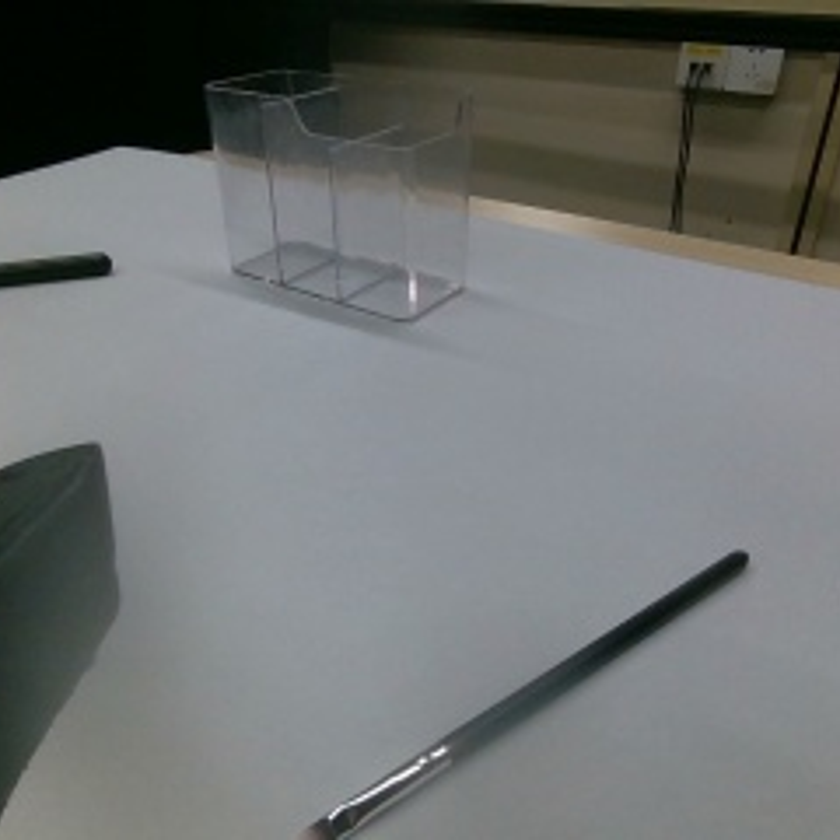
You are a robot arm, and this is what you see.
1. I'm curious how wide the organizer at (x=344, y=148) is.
13.2 cm
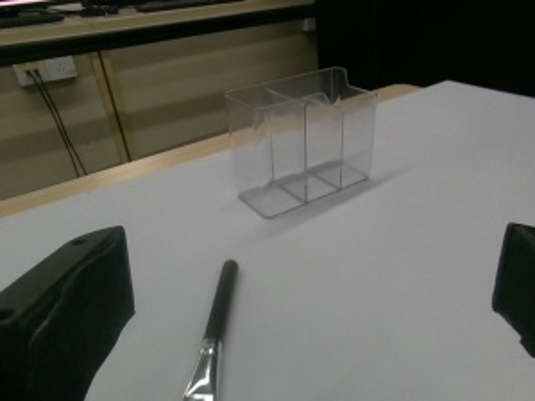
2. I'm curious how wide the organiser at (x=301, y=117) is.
13.2 cm
